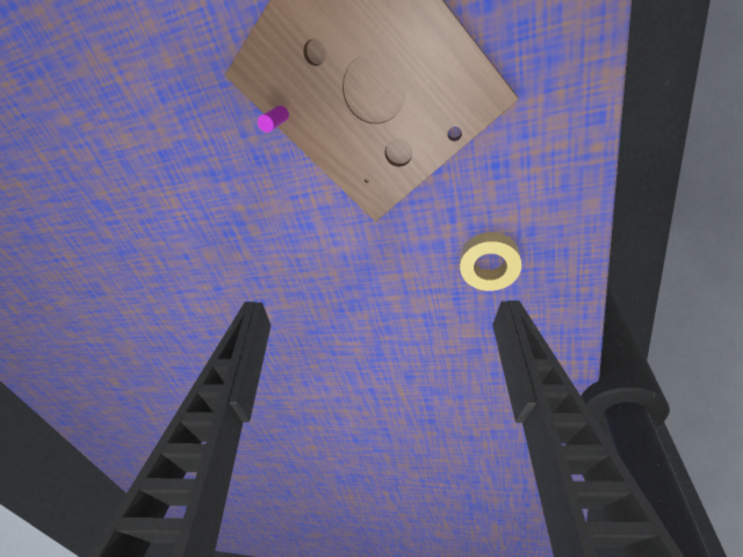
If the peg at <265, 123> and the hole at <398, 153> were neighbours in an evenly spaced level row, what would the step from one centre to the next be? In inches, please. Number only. 4.3
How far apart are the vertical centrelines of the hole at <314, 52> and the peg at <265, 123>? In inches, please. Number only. 2.3
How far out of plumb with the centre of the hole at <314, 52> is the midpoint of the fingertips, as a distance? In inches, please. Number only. 4.4
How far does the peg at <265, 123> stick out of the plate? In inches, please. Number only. 1.4
